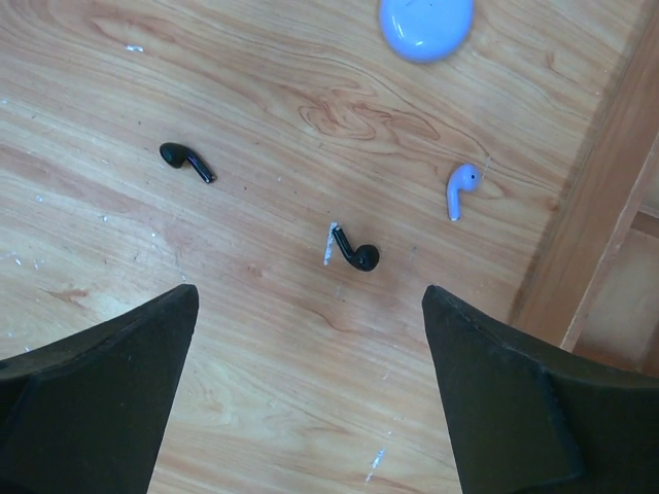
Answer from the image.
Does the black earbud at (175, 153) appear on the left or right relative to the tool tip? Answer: left
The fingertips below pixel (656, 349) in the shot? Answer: no
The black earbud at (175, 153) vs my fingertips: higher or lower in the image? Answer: higher
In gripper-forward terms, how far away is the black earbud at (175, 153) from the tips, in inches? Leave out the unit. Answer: 4.0
